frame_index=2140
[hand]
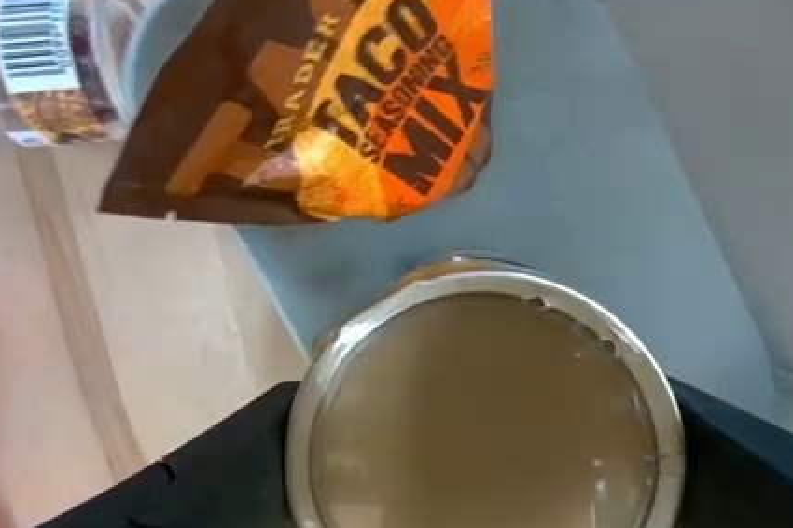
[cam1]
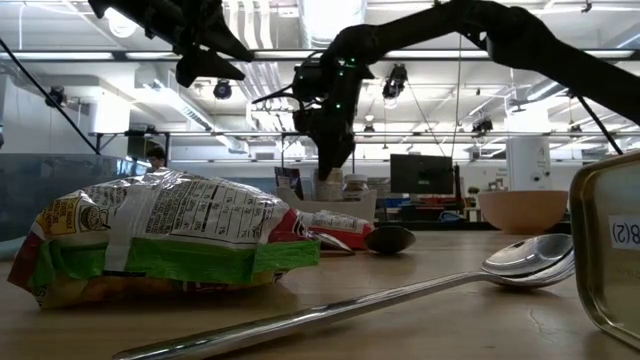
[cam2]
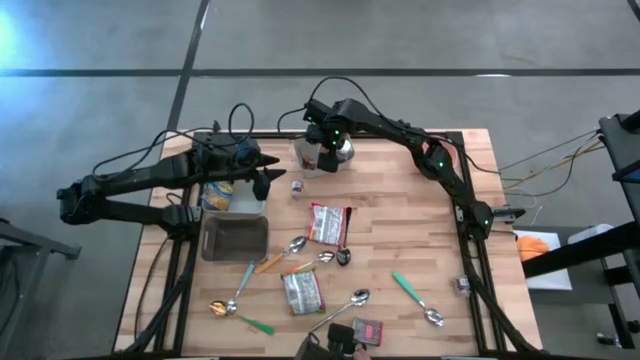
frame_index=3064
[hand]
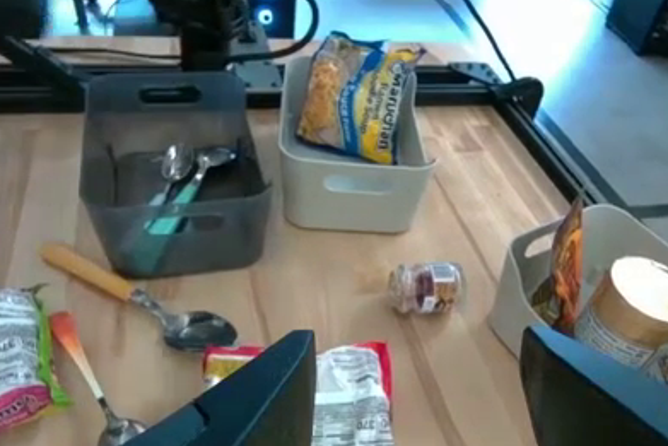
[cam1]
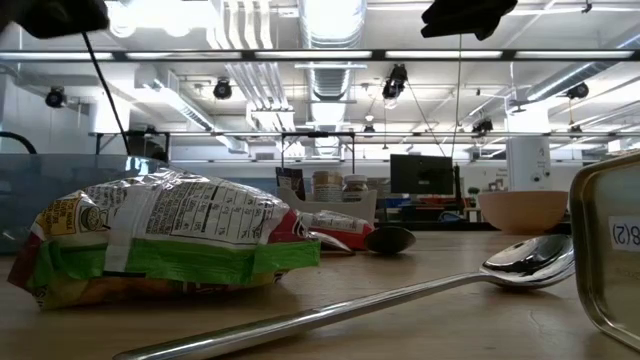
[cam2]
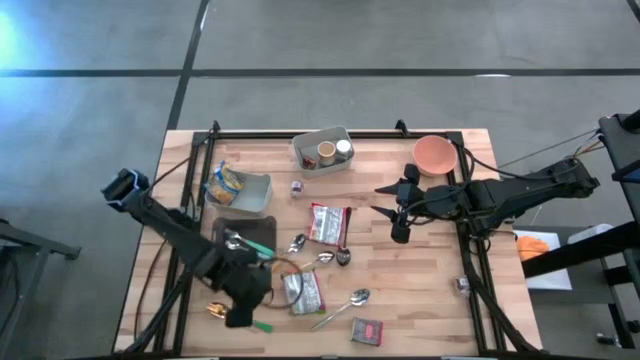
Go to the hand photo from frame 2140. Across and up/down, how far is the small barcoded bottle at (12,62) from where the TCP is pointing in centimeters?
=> Left: 11.6 cm, then up: 6.1 cm.
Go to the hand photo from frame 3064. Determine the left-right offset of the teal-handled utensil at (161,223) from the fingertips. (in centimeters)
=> Left: 17.0 cm.
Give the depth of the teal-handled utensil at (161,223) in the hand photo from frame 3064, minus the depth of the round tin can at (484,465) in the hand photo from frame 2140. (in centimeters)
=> 31.8 cm.
